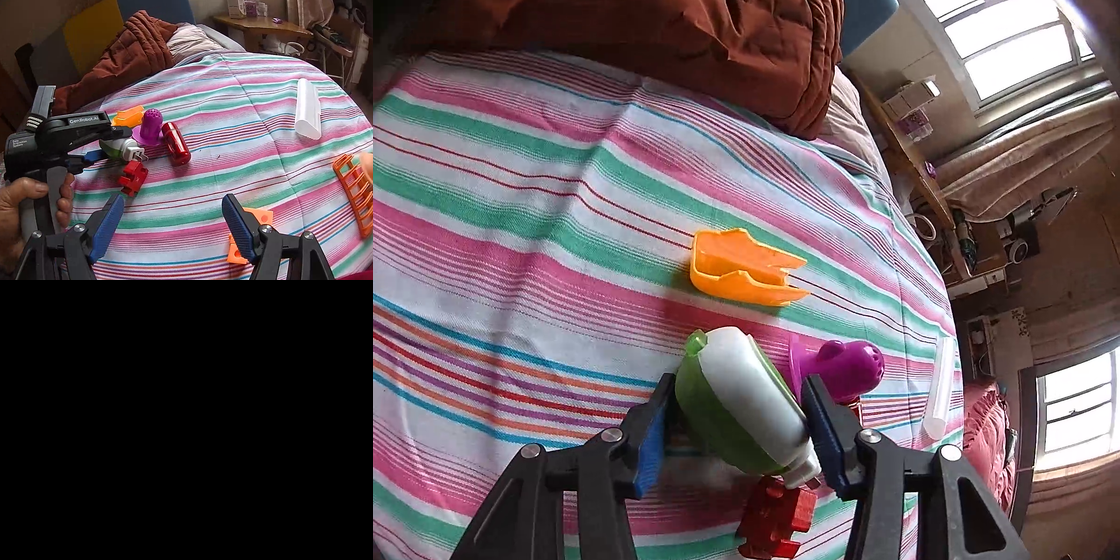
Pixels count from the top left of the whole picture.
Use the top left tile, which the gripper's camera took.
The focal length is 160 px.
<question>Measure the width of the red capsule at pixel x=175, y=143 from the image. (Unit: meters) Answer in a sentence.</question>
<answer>Width-wise, the red capsule at pixel x=175, y=143 comes in at 0.025 m.</answer>
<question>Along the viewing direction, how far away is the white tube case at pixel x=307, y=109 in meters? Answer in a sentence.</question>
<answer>Along the camera's viewing axis, the white tube case at pixel x=307, y=109 is 0.191 m out.</answer>
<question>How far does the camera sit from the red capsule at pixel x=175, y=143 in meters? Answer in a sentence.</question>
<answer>The z-distance from the camera to the red capsule at pixel x=175, y=143 is 0.222 m.</answer>
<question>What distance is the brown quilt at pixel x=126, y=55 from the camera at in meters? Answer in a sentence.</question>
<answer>In this image, the depth of the brown quilt at pixel x=126, y=55 is roughly 0.390 m.</answer>
